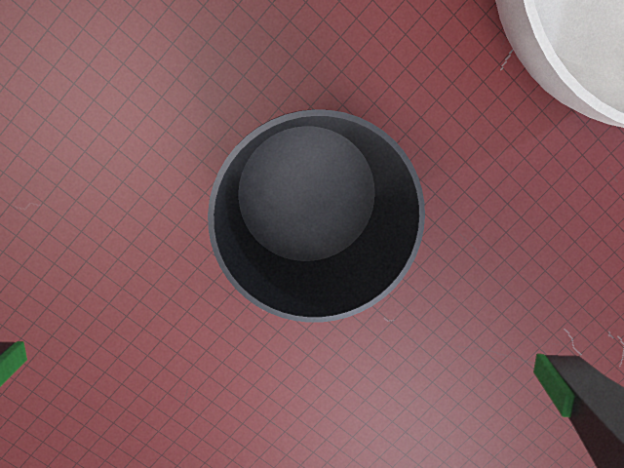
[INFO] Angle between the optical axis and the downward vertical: 15°
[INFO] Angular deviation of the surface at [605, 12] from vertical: 90°
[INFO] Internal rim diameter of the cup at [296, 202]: 2.8 inches
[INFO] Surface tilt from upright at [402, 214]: 5°
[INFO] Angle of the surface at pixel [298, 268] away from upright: 13°
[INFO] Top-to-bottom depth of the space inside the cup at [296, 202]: 2.0 inches
